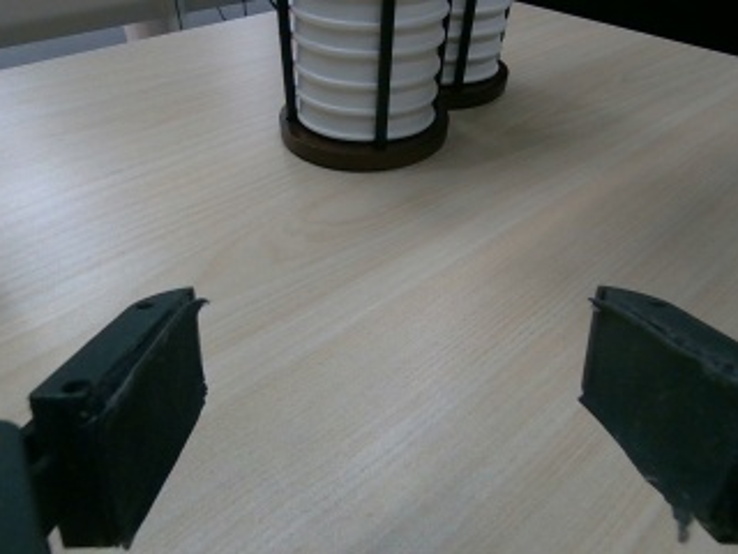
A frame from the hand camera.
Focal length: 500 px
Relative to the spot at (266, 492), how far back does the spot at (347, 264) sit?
79 mm
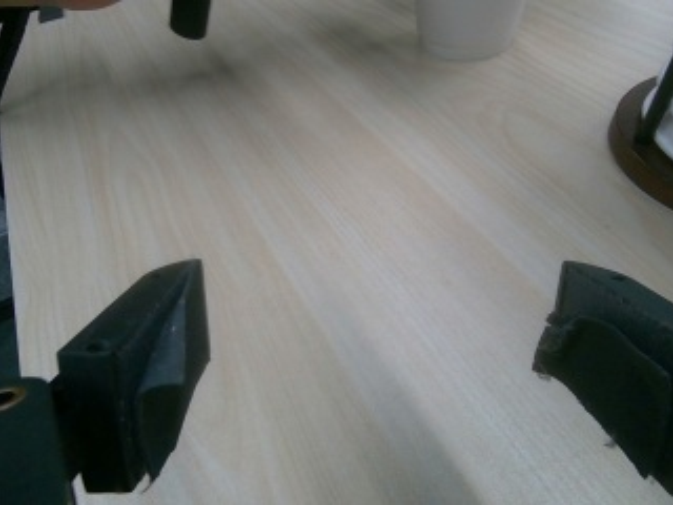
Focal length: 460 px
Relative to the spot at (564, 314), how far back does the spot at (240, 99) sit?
187 mm
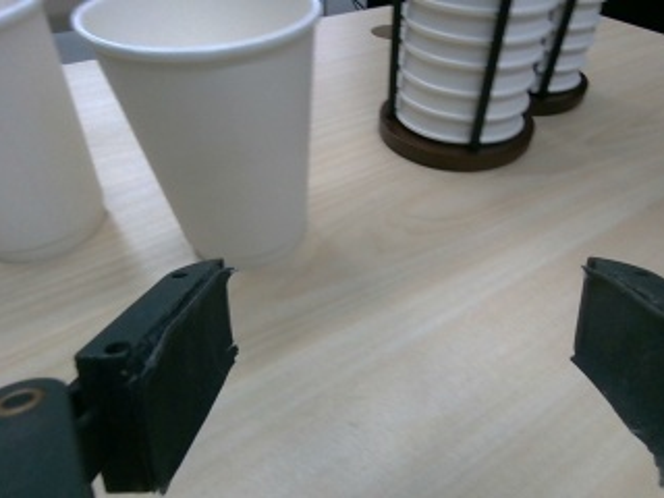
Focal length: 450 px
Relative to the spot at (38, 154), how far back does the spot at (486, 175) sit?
73 mm
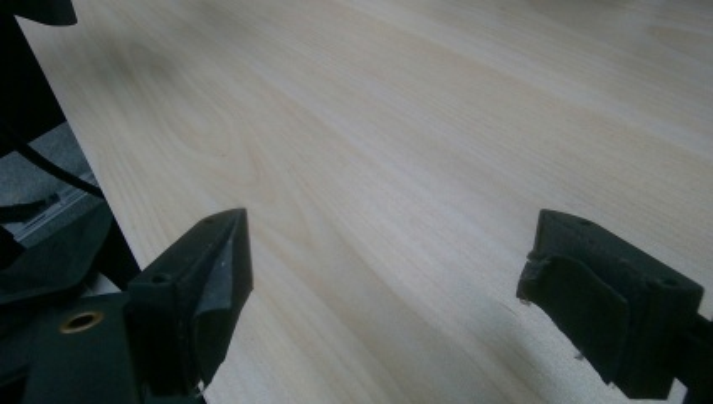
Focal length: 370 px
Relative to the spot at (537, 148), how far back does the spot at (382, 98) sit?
37 mm
